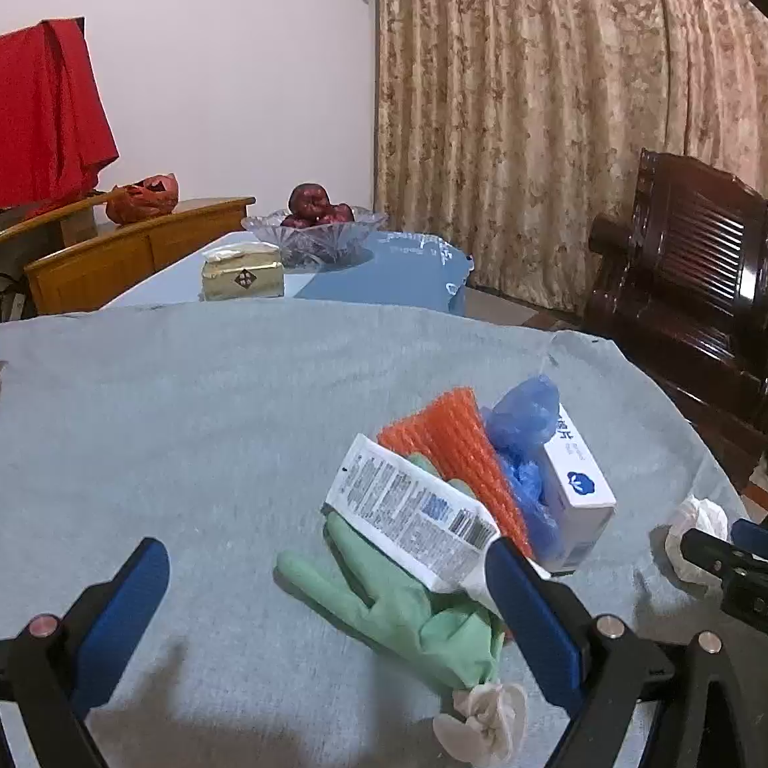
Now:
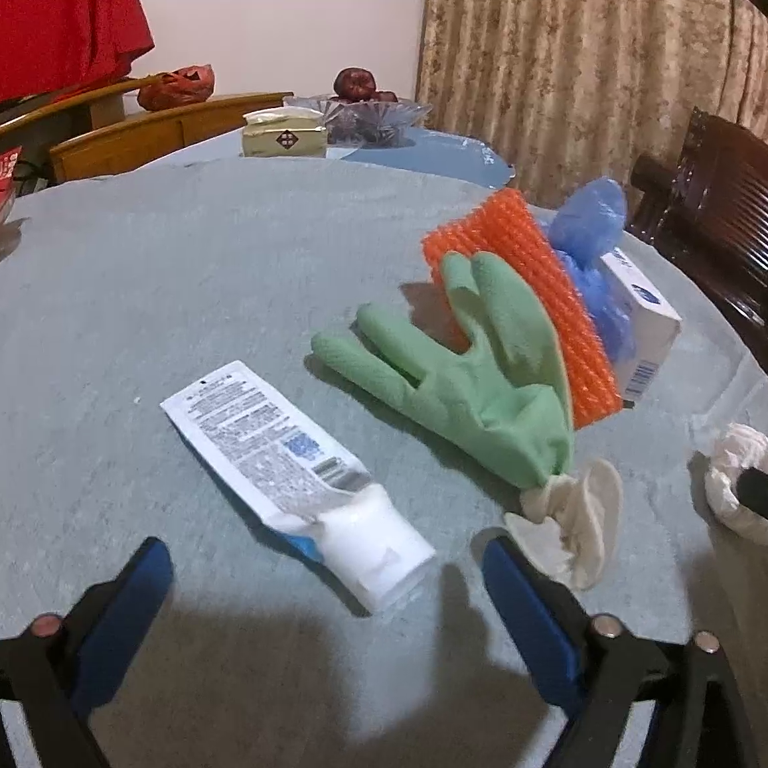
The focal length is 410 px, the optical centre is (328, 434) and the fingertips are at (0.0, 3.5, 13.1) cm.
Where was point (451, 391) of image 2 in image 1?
[396, 616]
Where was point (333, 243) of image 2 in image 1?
[293, 425]
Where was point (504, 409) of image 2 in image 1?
[441, 625]
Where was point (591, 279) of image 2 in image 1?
[525, 479]
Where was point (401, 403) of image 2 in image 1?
[355, 621]
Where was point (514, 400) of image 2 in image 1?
[450, 618]
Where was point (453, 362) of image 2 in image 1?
[400, 587]
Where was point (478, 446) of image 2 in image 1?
[418, 661]
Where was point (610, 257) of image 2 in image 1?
[551, 433]
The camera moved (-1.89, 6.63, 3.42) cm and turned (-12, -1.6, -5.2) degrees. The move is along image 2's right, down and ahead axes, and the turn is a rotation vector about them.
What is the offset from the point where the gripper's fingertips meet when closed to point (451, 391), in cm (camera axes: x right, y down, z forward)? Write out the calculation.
Match in image 1: (396, 616)
Lens distortion: too large to triangulate
Depth by eye ≈ 15.1 cm
Right of the camera ≈ 4.7 cm
Down from the camera ≈ -1.6 cm
Offset = (right, down, depth) - fingertips = (4.7, -1.6, 15.1) - (0.0, 3.5, 13.1) = (4.7, -5.1, 2.0) cm
Between the fingers? no
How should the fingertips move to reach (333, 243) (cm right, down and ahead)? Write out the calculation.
Match in image 1: (293, 425)
Lens distortion: too large to triangulate
Depth by eye ≈ 28.6 cm
Right of the camera ≈ 0.4 cm
Down from the camera ≈ -14.4 cm
Offset = (right, down, depth) - fingertips = (0.4, -14.4, 28.6) - (0.0, 3.5, 13.1) = (0.4, -17.9, 15.5) cm
Between the fingers? no
